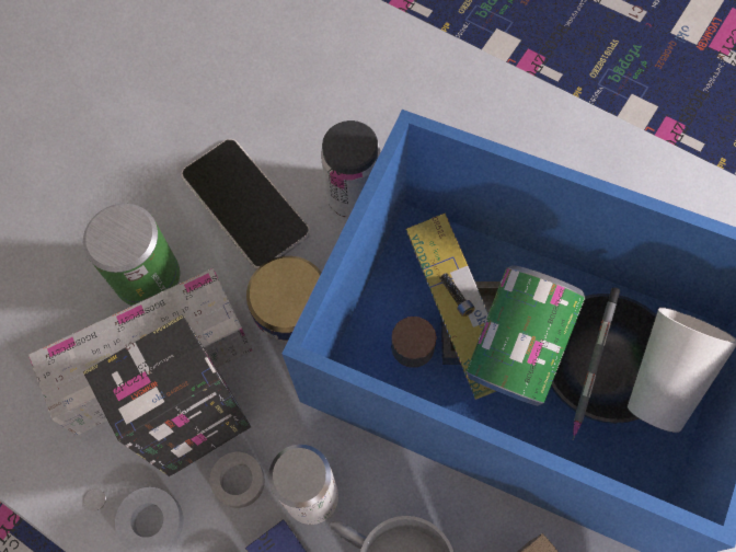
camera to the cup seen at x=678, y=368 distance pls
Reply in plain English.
759 millimeters or so.
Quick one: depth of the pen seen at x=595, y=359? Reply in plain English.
It's 824 millimeters away.
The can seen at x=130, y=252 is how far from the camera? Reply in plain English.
834 millimeters or so.
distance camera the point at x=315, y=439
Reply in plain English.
About 874 millimeters from the camera.
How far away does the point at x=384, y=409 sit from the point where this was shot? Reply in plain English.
Looks like 752 millimeters.
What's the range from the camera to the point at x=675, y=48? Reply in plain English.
Maybe 1873 millimeters.
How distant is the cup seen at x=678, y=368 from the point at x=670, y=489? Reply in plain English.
My estimate is 155 millimeters.
